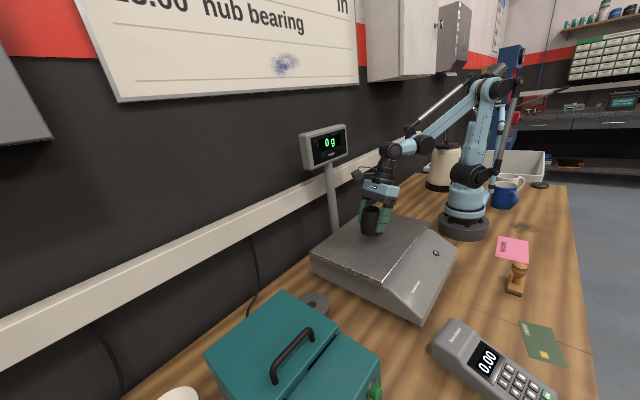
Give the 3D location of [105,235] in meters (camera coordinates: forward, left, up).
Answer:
(0.414, 0.382, -0.063)

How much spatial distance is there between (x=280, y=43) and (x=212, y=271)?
60.6cm

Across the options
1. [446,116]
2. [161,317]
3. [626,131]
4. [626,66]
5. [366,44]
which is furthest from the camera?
[626,131]

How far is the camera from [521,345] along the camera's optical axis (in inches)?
18.02

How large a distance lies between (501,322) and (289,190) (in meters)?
0.60

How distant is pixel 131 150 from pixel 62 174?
0.10 meters

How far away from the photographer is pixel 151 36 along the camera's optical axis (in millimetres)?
408

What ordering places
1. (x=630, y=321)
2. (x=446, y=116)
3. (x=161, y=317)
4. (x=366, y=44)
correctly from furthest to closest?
(x=630, y=321) → (x=366, y=44) → (x=446, y=116) → (x=161, y=317)

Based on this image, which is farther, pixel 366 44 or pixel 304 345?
pixel 366 44

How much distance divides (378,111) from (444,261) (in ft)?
2.31

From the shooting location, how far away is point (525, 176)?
48.57 inches

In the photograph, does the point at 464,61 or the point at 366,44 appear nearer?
the point at 366,44

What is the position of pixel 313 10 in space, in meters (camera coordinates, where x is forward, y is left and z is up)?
(0.665, 0.019, 0.542)

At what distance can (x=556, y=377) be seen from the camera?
403 mm

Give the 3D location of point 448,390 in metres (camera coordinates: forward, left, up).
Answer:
(0.406, -0.224, -0.333)

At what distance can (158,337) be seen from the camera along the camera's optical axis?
1.666 feet

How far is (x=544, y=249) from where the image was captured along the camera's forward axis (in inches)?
27.41

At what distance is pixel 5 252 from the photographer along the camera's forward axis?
33.5cm

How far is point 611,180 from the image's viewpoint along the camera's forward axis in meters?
2.89

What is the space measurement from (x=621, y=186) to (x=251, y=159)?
4.27 meters

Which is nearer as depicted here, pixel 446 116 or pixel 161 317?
pixel 161 317

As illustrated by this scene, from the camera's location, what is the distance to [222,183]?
559 mm

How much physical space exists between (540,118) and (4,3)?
4.09 meters
